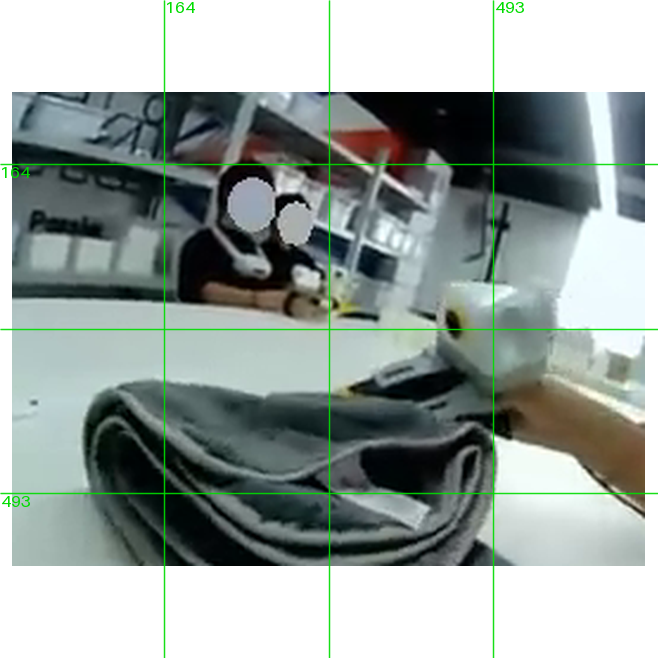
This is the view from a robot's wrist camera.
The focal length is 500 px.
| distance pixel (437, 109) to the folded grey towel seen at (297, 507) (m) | 4.93 |
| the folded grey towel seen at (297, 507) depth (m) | 0.18 |
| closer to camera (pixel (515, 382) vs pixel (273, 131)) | pixel (515, 382) |
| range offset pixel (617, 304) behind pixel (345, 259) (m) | 1.09 |
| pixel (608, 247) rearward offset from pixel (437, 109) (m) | 0.87 |
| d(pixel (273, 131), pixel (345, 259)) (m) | 1.31 |
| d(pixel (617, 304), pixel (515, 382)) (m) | 5.86 |
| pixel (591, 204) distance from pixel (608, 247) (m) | 0.55 |
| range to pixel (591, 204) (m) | 5.37 |
